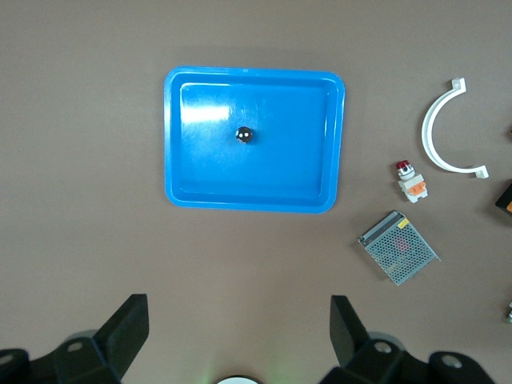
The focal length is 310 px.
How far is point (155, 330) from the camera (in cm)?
69.5
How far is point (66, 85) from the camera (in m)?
0.601
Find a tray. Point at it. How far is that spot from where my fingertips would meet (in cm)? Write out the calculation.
Where the fingertips would meet: at (239, 312), depth ≈ 16.4 cm
Tray: at (247, 74), depth ≈ 56.6 cm
Ahead = object depth − fingertip depth = 56.6 − 16.4 = 40.2 cm
Right of the fingertips ≈ -1.0 cm
Down from the fingertips ≈ -28.5 cm
Straight-line distance = √(ahead² + right² + down²) = √(40.2² + (-1.0)² + (-28.5)²) = 49.3 cm
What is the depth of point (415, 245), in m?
0.610
